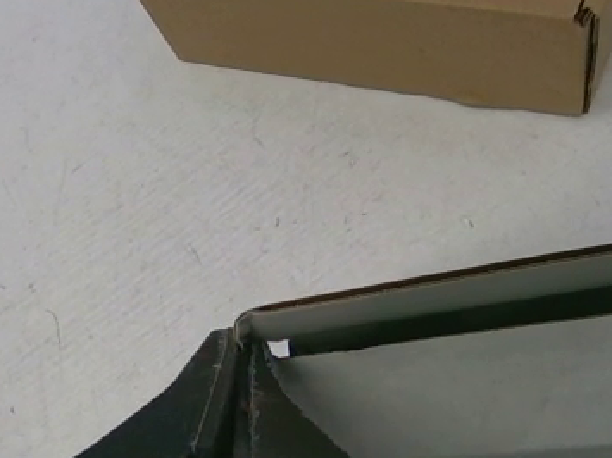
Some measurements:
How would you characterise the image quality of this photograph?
The image is somewhat soft and grainy, although the main shapes remain clearly discernible.

how far is the paper box at (526, 371) from the point at (445, 236) in real life
Reply in plain English.
About 0.112 metres apart.

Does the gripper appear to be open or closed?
It appears closed.

The point at (352, 371) vs the point at (419, 9): is the first one farther from the camera? Reply YES or NO.
NO.

Would the paper box at (526, 371) be more than 0.077 metres from the camera in this shot? Reply YES or NO.
YES.

Which is the closer of the two, the point at (445, 236) or the point at (314, 395)? Reply in plain English.
The point at (314, 395) is nearer the lens.

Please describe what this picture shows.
The picture shows a pale, lightly marked surface with part of a brown cardboard box at the top, while dark gripper fingers meet the edge of a grey-white, open box-like object at the bottom.

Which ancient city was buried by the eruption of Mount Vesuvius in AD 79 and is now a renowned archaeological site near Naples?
The city was Pompeii.

